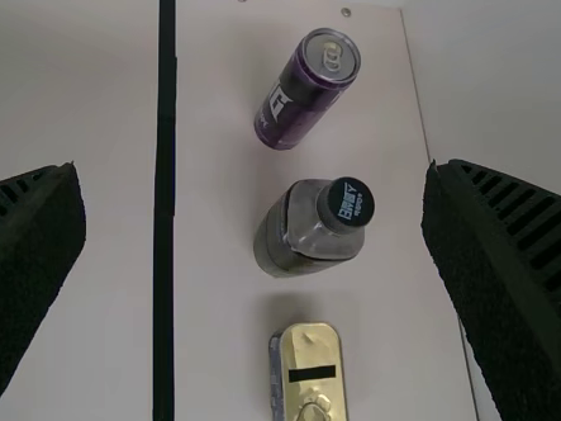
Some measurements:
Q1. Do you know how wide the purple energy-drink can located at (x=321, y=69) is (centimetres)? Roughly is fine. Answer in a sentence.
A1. From the image, the width of the purple energy-drink can located at (x=321, y=69) is estimated at 5 centimetres.

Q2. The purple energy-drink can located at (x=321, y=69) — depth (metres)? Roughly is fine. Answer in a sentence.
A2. The camera is separated from the purple energy-drink can located at (x=321, y=69) by 0.42 metres.

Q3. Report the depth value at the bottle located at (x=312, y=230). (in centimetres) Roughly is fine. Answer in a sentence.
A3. In camera coordinates, the bottle located at (x=312, y=230) has a depth of 38 centimetres.

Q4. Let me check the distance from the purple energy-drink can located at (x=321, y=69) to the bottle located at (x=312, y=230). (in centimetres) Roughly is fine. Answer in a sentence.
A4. The segment joining the purple energy-drink can located at (x=321, y=69) and the bottle located at (x=312, y=230) has a length of 13 centimetres.

